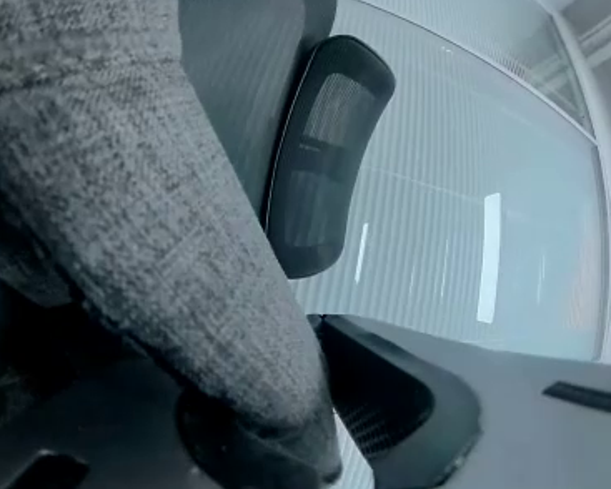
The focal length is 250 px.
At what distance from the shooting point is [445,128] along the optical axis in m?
0.567

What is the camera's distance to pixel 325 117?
311mm

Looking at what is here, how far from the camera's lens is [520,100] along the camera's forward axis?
24.87 inches

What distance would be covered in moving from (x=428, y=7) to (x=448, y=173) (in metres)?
0.628

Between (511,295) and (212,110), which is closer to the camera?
(212,110)

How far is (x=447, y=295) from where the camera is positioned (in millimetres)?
566

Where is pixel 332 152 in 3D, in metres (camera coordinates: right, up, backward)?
(0.039, 0.135, -0.349)

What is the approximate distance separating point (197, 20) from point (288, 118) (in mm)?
159

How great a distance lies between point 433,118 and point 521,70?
635 mm

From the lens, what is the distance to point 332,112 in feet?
1.014

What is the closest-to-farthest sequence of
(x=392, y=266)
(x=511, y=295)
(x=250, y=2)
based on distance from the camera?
(x=250, y=2) < (x=392, y=266) < (x=511, y=295)

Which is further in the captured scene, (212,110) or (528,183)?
(528,183)

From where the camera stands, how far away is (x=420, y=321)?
553 millimetres

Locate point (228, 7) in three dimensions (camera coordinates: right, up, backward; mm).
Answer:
(-86, 242, -184)

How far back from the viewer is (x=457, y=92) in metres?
0.576

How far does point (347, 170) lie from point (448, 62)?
60.0 centimetres

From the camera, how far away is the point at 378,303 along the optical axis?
534mm

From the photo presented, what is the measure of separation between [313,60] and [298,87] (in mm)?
39

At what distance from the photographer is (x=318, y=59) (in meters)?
0.254

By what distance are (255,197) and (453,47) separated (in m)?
0.823

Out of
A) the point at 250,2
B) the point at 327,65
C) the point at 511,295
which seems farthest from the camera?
the point at 511,295

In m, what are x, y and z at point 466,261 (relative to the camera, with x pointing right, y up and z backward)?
(0.407, -0.058, -0.578)
